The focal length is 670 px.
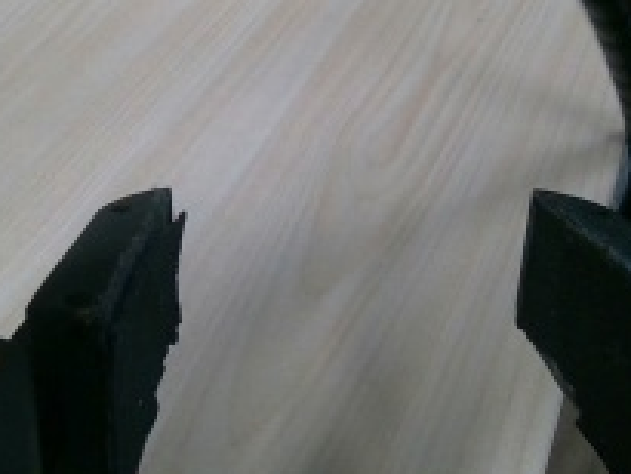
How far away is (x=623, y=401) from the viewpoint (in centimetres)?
8.0

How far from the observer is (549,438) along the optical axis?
0.17 m

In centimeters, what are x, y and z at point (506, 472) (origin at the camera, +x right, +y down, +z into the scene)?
(4.5, 5.5, 16.2)

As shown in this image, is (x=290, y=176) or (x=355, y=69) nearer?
(x=290, y=176)

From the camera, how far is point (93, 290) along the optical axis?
7.4 centimetres

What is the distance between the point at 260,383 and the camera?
16.9 centimetres

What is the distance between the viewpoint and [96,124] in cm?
21.2

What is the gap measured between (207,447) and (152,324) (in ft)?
0.27

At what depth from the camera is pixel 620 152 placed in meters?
0.22

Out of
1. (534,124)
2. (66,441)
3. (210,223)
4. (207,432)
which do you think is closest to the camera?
(66,441)

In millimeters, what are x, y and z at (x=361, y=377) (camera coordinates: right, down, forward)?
(11, 35, 172)

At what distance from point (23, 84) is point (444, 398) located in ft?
0.55

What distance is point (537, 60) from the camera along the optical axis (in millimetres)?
245

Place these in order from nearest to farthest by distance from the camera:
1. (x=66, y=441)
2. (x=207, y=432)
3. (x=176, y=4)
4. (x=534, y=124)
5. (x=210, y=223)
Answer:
(x=66, y=441), (x=207, y=432), (x=210, y=223), (x=534, y=124), (x=176, y=4)

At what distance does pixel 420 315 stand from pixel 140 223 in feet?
0.36

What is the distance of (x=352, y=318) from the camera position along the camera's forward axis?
0.18m

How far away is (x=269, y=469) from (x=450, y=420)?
0.150 ft

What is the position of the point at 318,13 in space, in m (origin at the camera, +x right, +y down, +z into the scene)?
(0.001, -0.085, 0.252)

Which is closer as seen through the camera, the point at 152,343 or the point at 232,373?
the point at 152,343

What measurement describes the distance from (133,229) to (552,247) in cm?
5.8

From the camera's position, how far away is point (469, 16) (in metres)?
0.26

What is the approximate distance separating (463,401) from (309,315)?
4.4 centimetres

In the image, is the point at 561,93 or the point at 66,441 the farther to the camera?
the point at 561,93
